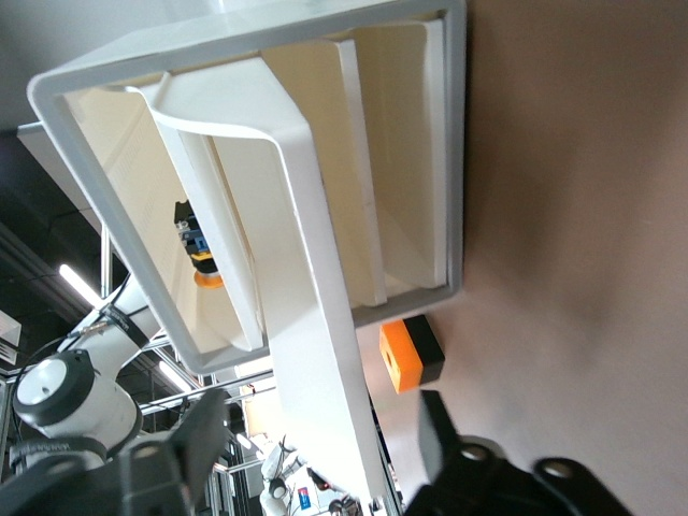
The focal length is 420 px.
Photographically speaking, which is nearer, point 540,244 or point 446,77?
point 540,244

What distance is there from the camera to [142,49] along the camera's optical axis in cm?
27.8

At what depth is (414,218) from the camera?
43.8 centimetres

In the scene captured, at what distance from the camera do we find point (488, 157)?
319 millimetres

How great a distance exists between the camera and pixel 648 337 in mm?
216

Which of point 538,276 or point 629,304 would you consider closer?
point 629,304

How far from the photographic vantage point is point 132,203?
0.34 meters

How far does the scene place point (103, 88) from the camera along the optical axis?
0.899ft

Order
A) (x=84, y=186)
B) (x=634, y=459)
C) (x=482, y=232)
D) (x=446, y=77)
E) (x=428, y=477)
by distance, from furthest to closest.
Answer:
(x=482, y=232), (x=446, y=77), (x=84, y=186), (x=634, y=459), (x=428, y=477)

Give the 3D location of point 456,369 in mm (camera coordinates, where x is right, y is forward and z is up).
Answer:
(135, 514, -132)

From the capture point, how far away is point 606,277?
234 millimetres

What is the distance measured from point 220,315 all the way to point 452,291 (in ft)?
0.79

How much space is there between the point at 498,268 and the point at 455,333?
157 mm

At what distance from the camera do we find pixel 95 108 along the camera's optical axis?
31.1cm

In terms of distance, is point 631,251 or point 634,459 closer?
point 631,251

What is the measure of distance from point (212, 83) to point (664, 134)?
236 millimetres

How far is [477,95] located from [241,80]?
0.575 ft

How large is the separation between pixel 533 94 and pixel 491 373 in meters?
0.27

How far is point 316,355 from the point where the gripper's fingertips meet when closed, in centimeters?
18.0

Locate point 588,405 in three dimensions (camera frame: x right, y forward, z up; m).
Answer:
(0.163, 0.279, -0.097)

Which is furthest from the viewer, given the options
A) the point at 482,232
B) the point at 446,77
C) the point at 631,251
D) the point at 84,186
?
the point at 482,232

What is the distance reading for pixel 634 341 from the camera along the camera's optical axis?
0.741ft

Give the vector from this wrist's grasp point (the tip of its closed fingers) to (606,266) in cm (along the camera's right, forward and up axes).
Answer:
(15.6, 6.7, 6.0)

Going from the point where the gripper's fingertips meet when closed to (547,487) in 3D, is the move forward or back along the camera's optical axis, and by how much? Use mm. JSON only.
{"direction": "back", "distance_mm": 68}

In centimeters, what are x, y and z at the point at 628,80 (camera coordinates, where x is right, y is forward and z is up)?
(13.0, 19.1, 8.4)

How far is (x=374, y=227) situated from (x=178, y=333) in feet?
0.66

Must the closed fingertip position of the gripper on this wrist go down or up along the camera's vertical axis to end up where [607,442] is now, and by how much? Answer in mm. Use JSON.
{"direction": "down", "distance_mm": 55}
